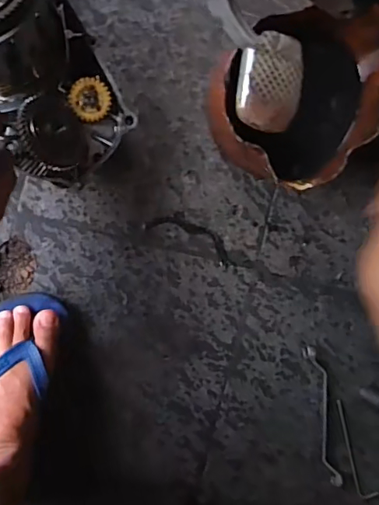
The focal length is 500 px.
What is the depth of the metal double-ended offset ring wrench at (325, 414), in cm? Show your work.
Edge pixels: (312, 347), (336, 487)
Physical size across the view ≈ 18.3 cm
Apparent size = √((336 - 312)² + (487 - 347)²) = 142 px
Distance from the camera = focal length · physical size / apparent size = 500 · 18.3 / 142 = 64.4 cm
